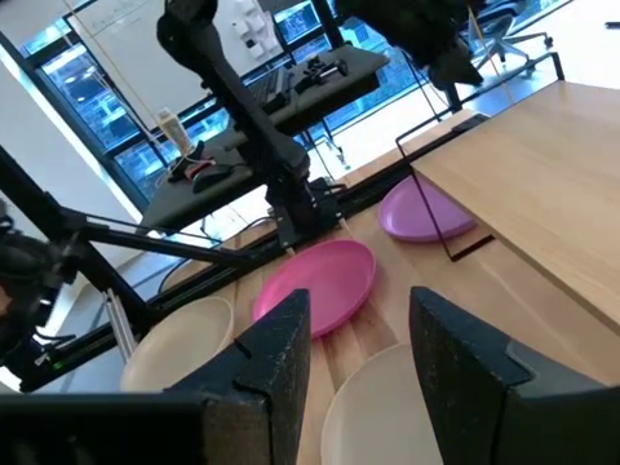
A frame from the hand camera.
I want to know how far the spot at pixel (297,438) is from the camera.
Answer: About 8.5 centimeters from the camera.
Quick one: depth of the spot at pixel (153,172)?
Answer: 352.6 centimeters, roughly.
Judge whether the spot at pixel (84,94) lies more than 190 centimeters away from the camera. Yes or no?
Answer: Yes.
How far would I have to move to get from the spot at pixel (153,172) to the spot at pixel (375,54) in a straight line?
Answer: ~287.2 centimeters
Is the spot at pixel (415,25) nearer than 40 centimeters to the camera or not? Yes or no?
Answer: No.
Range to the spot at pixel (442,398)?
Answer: That's 8.2 centimeters.
